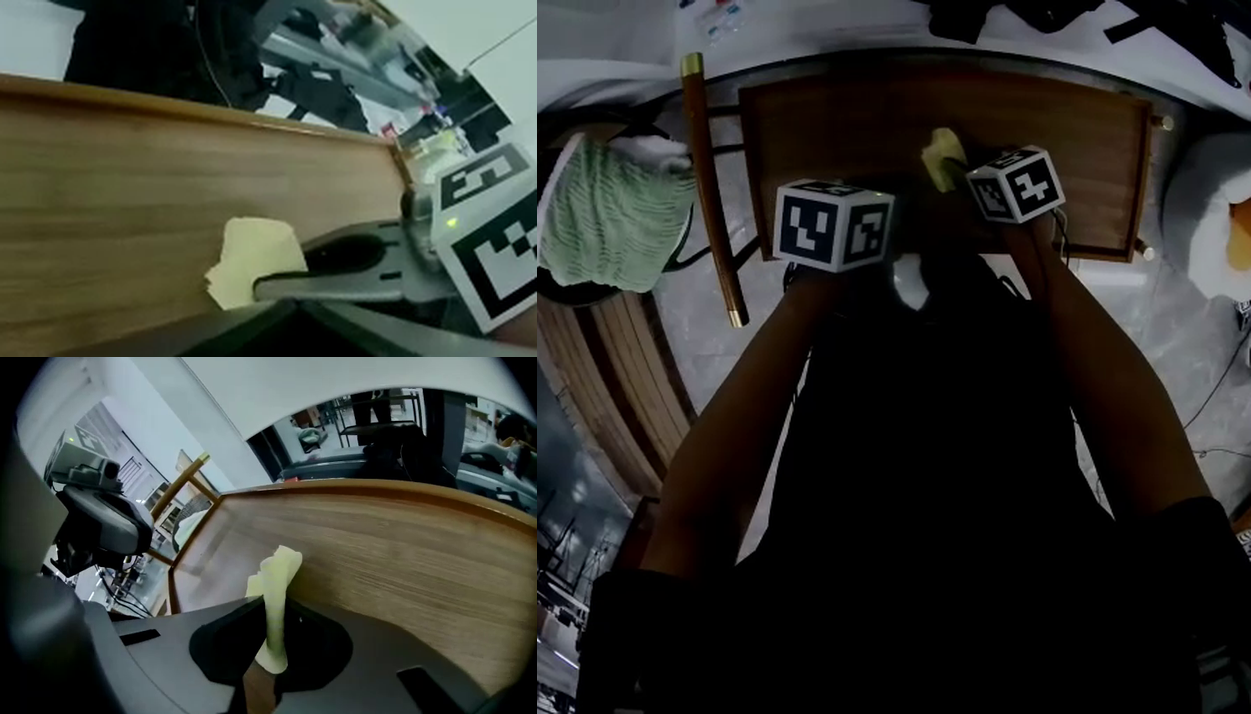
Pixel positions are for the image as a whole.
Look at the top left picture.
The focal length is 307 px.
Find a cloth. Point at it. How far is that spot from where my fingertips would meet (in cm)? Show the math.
Where the fingertips would meet: at (312, 296), depth: about 11.0 cm
Cloth: at (256, 262), depth: about 20.1 cm
Ahead = object depth - fingertip depth = 20.1 - 11.0 = 9.1 cm
Right of the fingertips: about -3.2 cm
Down from the fingertips: about 1.9 cm
Straight-line distance = sqrt(ahead^2 + right^2 + down^2) = sqrt(9.1^2 + (-3.2)^2 + 1.9^2) = 9.8 cm
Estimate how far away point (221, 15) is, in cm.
58.1
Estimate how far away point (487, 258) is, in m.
0.128
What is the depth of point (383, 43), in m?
1.489
